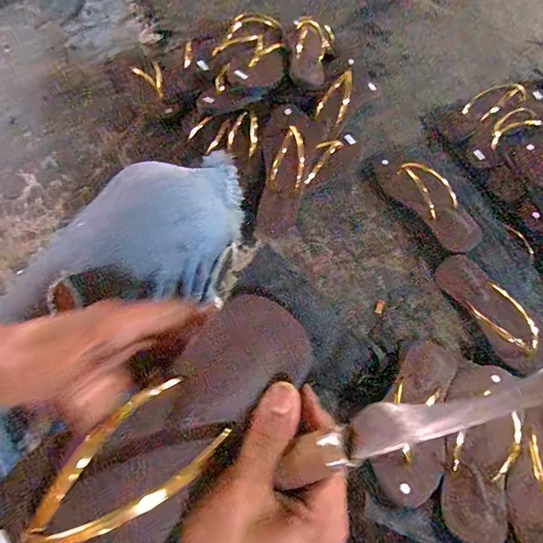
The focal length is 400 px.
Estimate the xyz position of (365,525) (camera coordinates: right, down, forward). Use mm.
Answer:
(117, 316, 503)

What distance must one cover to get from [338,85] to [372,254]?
0.362 m

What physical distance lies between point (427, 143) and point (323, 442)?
2.516 feet

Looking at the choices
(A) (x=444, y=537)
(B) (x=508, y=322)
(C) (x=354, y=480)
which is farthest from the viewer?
(B) (x=508, y=322)

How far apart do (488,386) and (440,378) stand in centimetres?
6.5

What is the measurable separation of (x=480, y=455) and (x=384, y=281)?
311 millimetres

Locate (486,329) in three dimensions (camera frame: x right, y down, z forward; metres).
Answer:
(0.355, 0.095, 0.667)

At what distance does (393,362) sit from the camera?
25.53 inches

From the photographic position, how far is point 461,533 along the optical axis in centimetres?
47.6

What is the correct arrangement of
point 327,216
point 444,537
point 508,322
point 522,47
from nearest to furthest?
point 444,537 → point 508,322 → point 327,216 → point 522,47

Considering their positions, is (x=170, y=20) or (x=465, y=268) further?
(x=170, y=20)

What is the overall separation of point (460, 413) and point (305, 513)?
1.375 feet

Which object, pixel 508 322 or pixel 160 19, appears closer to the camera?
pixel 508 322

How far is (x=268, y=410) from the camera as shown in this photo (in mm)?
245

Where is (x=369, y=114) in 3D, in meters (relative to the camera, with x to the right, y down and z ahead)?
(0.204, -0.327, 0.843)

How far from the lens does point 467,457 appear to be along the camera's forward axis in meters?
0.528

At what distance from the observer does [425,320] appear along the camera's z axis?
68.9cm

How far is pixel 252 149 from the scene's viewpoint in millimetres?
803

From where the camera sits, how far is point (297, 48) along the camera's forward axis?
0.844m

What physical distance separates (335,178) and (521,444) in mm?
526

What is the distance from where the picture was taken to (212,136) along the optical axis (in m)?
0.820

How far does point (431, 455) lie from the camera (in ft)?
1.763

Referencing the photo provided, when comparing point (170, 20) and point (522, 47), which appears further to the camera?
point (170, 20)
